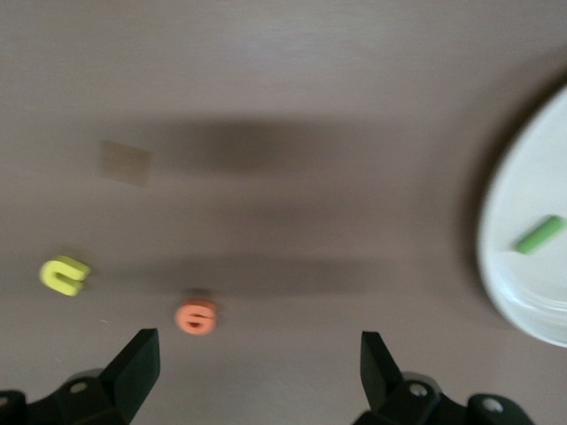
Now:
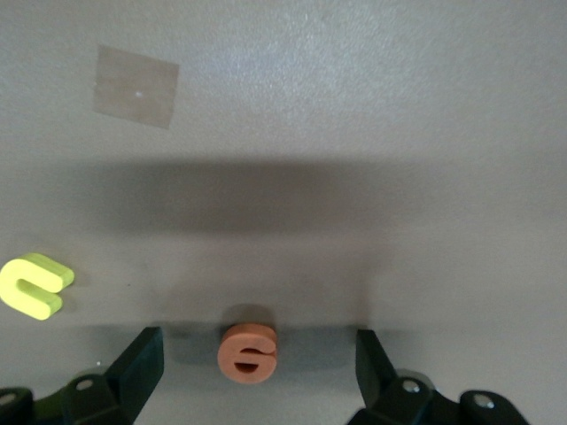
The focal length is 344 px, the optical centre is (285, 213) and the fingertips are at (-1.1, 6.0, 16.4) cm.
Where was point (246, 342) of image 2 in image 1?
[195, 310]
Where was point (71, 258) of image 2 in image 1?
[87, 259]
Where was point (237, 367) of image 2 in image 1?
[189, 324]
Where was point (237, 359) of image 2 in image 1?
[189, 319]
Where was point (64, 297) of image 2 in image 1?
[84, 283]
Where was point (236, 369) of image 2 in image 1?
[188, 325]
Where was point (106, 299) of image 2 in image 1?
[111, 284]
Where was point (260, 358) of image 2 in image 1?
[204, 320]
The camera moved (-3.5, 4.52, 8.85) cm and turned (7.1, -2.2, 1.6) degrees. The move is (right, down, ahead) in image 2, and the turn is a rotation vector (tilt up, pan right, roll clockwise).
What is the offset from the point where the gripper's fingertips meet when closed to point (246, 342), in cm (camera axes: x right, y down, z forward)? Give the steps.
Same point in image 1: (195, 310)
Lens distortion: small
With the camera's turn undone = (195, 310) rotated by (-7.1, 2.2, -1.6) degrees = (209, 359)
Parallax in x = 209 - 246 = -37 px
Pixels from centre = 209 - 285 = -76 px
Depth = (focal length * move right - pixels from centre * move ahead) / parallax = (344 * (-3.5) - (-76) * 8.85) / (-37) = (-1204 - (-672.6)) / (-37) = -531.4 / (-37) = 14.4 cm
Right of the camera = (x - centre x) * depth / focal length = (246 - 285) * 14.4 / 344 = -1.6 cm
Down from the camera = (y - centre y) * depth / focal length = (342 - 213) * 14.4 / 344 = 5.4 cm
Offset = (right, down, depth) - fingertips = (-1.6, 5.4, 14.4) - (-1.1, 6.0, 16.4) = (-0.5, -0.6, -2.0) cm
Between the fingers? yes
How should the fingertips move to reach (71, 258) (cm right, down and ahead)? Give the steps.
Same point in image 1: (87, 259)
Lens distortion: small
With the camera's turn undone = (87, 259) rotated by (-7.1, 2.2, -1.6) degrees = (101, 307)
Parallax in y = 307 - 258 = 49 px
Pixels from centre = 307 - 213 = 94 px
Depth = (focal length * move down - pixels from centre * move ahead) / parallax = (344 * 4.52 - 94 * 8.85) / 49 = (1554.88 - 831.9) / 49 = 722.98 / 49 = 14.8 cm
Right of the camera ≈ -9.4 cm
Down from the camera ≈ 2.0 cm
Offset = (right, down, depth) - fingertips = (-9.4, 2.0, 14.8) - (-1.1, 6.0, 16.4) = (-8.3, -4.0, -1.6) cm
Between the fingers? no
